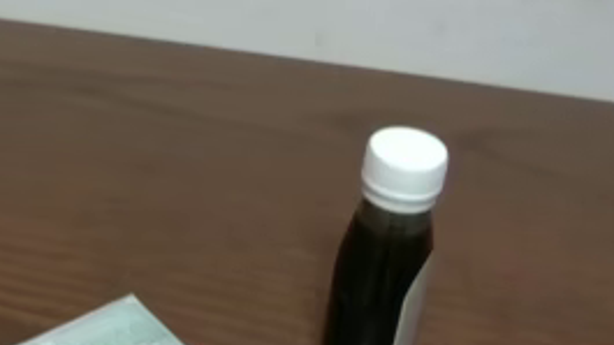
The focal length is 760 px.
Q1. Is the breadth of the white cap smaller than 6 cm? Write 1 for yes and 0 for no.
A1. 1

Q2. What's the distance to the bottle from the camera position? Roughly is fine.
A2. It's about 29 cm away.

